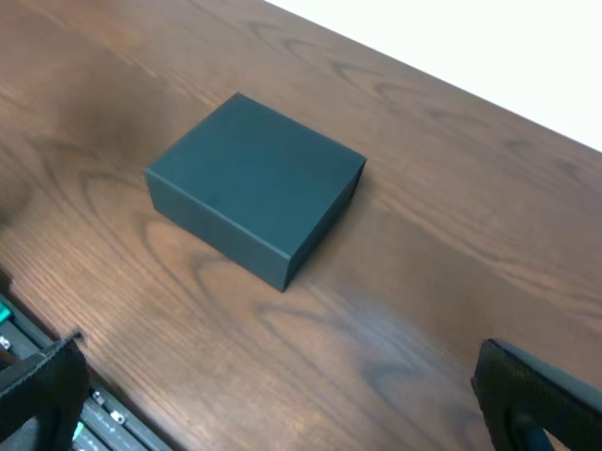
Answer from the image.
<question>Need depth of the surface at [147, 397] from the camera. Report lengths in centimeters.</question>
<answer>39.7</answer>
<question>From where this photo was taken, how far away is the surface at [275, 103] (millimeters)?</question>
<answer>676</answer>
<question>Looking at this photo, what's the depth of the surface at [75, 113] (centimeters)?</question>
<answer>60.6</answer>
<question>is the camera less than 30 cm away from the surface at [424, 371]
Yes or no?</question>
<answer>No.</answer>
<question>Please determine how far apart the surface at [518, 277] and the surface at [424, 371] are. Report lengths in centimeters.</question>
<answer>19.4</answer>
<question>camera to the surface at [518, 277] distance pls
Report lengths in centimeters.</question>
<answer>54.0</answer>
